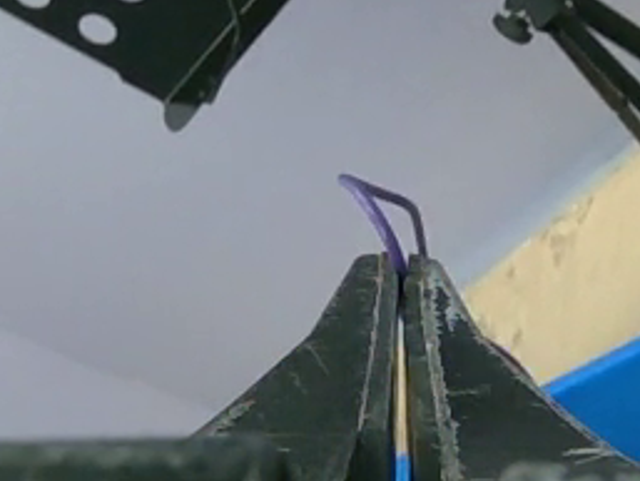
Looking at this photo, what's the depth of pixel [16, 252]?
Approximately 114.5 centimeters
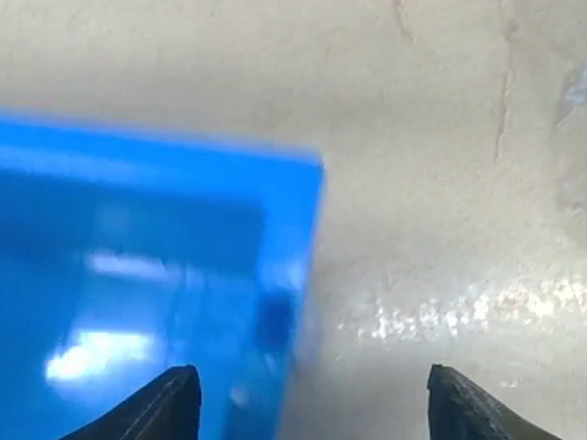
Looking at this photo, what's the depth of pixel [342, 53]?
Approximately 27.0 centimeters
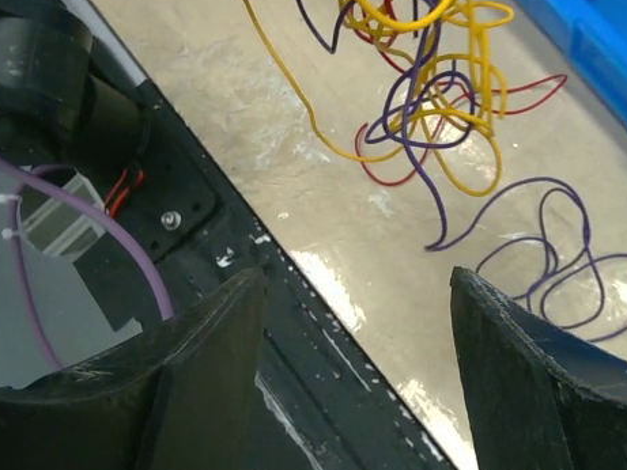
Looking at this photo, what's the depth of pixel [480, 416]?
Approximately 10.7 centimeters
